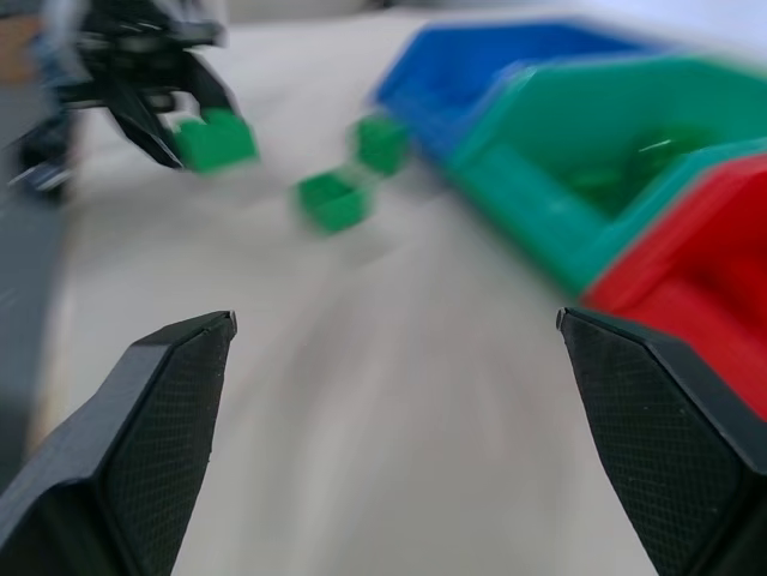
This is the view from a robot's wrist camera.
- Which would a vertical shutter slit moving right-to-left across the frame expose last, the green block at column 213, row 143 or the red block at column 690, row 281?
= the green block
- To move the green block at column 213, row 143 onto the spot of the green brick at column 337, row 203 by the shortest path, which way does it go in the image, left or right?
= right
- If a strip of tape covers one side edge of the picture far enough to hide the green brick at column 337, row 203 but not the red block at column 690, row 281, which edge is it on: left or right?
= left
- If the red block at column 690, row 281 were moved to exactly where the green brick at column 337, row 203 is, would it look smaller in the photo?
= yes
- If a function returns true when its first argument is nearer the camera, does `check(the red block at column 690, row 281, the green brick at column 337, row 203)` return true?
= yes
